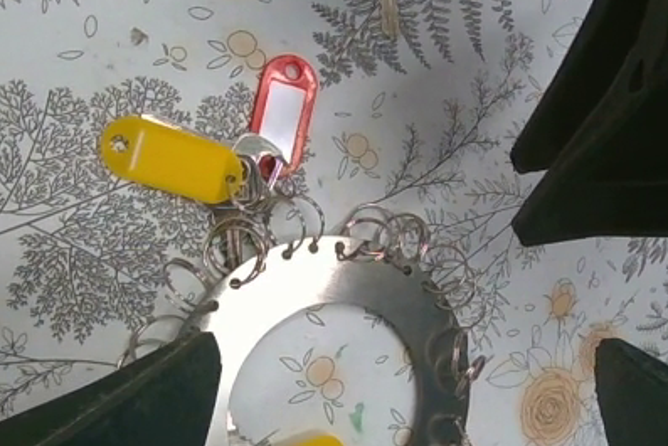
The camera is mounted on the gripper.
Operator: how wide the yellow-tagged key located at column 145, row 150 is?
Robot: roughly 2.3 centimetres
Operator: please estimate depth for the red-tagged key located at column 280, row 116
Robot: roughly 25.8 centimetres
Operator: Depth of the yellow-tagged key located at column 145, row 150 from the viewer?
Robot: roughly 23.1 centimetres
